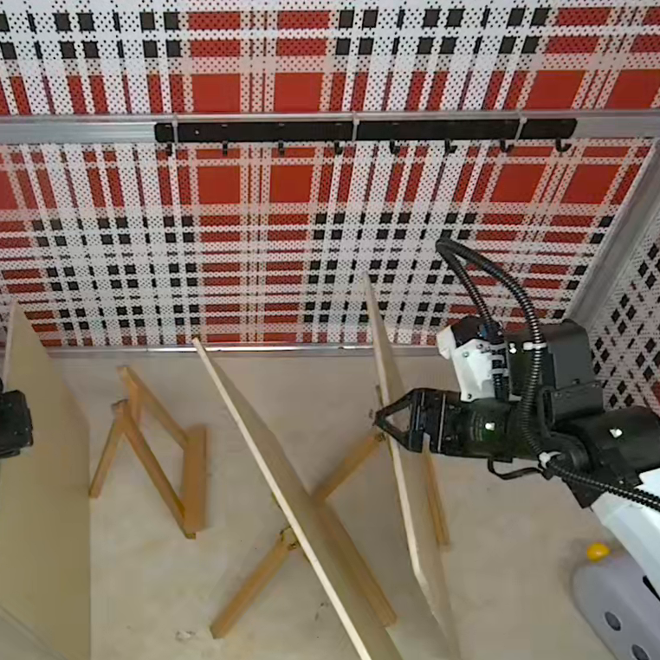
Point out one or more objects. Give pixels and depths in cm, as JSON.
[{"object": "black hook rail", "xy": [512, 132], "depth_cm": 90.9}]
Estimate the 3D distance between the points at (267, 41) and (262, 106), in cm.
8.9
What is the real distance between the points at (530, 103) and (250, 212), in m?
0.437
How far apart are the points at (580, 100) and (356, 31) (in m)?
0.344
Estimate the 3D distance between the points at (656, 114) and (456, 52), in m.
0.321
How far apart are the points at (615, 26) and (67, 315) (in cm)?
96.5
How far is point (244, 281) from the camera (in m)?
1.171
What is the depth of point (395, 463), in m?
0.677
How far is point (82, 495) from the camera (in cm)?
103.0
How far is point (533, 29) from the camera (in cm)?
83.0
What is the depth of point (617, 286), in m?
1.102
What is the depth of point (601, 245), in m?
1.092
